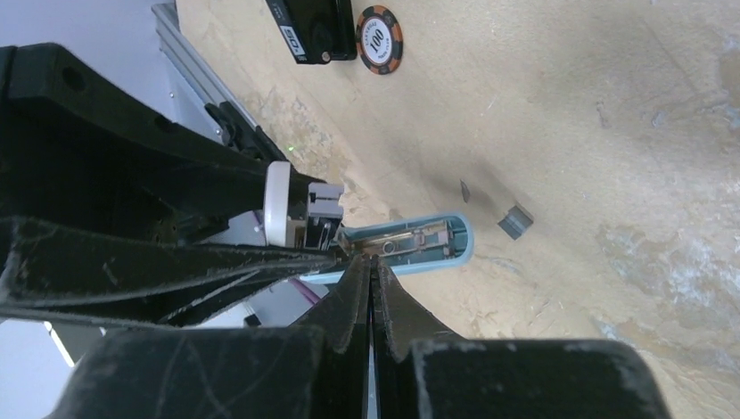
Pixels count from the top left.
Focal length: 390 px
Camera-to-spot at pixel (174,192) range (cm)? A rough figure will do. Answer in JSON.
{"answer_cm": 17}

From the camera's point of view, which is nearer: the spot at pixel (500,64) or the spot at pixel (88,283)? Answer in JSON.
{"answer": "spot at pixel (88,283)"}

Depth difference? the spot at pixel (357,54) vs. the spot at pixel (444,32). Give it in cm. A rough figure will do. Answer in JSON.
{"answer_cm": 6}

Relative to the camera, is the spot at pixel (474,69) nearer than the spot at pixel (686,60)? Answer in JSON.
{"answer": false}

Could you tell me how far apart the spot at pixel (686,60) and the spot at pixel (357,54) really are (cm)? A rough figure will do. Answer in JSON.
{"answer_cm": 18}

